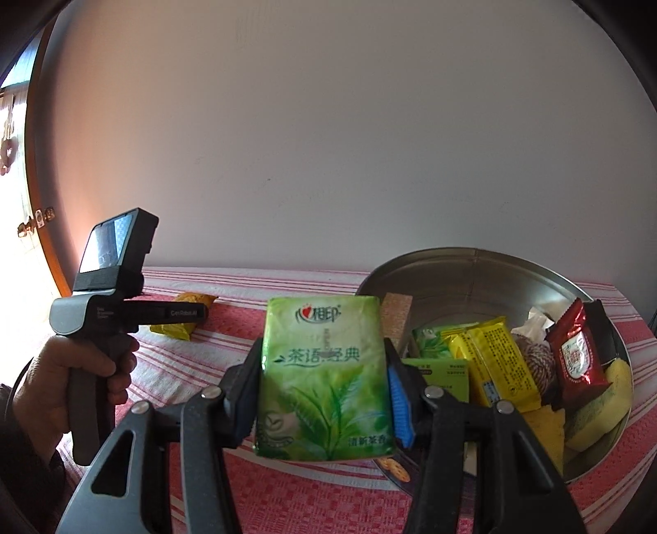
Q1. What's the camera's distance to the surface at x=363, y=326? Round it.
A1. 4 inches

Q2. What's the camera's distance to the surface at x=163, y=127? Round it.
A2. 13 inches

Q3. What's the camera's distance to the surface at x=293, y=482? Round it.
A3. 5 inches

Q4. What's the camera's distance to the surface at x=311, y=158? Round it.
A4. 13 inches

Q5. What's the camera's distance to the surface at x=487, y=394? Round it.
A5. 5 inches

